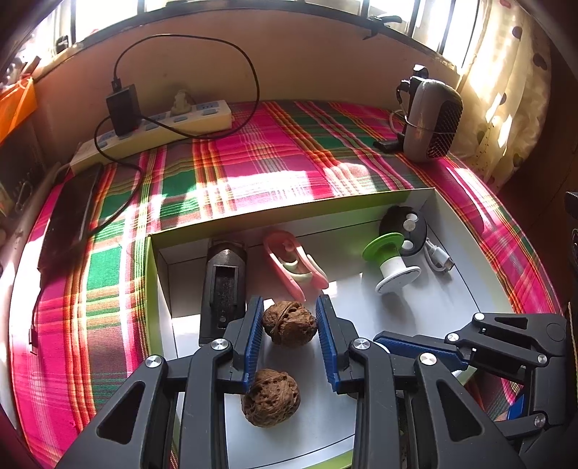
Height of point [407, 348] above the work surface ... 25 mm
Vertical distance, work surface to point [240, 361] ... 48 mm
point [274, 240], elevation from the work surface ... 19 mm
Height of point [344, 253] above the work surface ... 0 mm
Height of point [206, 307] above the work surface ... 20 mm
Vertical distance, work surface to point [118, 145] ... 20 mm
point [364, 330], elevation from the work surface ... 0 mm
